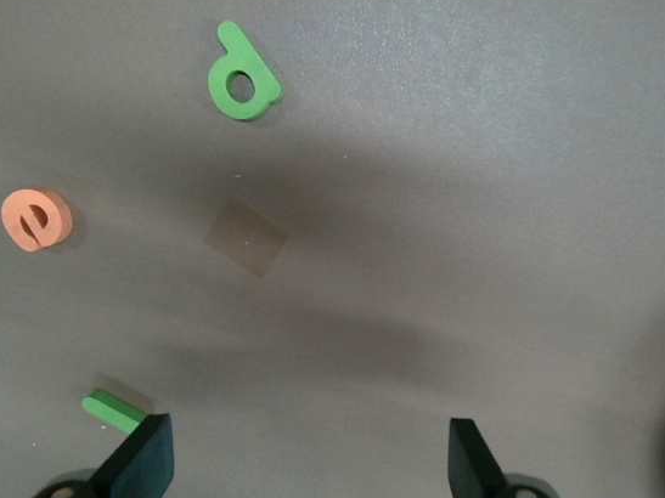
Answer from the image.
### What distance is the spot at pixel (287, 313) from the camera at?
About 8.3 inches.

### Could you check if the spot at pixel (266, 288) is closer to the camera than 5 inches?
No.

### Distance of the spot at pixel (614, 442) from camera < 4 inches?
No.

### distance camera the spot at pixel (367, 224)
About 7.8 inches.

